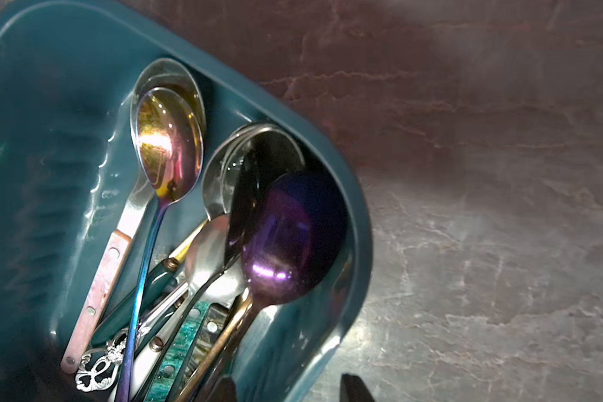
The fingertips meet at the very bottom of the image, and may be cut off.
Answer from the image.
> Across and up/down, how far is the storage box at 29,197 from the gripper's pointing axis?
13.3 cm to the left / 2.5 cm up
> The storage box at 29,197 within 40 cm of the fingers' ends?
yes
